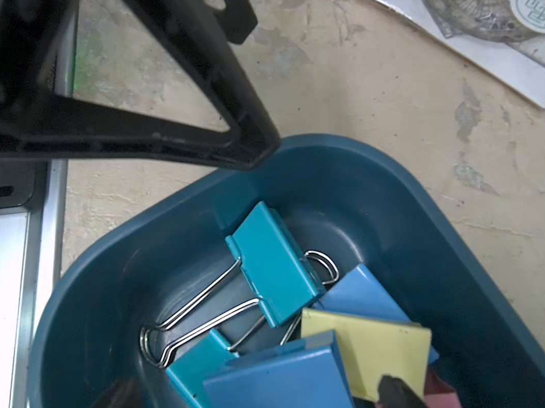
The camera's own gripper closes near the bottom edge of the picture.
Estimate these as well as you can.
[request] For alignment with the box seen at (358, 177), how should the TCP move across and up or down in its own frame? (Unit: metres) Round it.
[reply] You'd go 0.04 m right and 0.03 m up.
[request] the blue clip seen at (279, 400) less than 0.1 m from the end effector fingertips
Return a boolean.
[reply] true
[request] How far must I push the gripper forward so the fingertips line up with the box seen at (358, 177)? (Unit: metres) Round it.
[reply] 0.08 m or so.
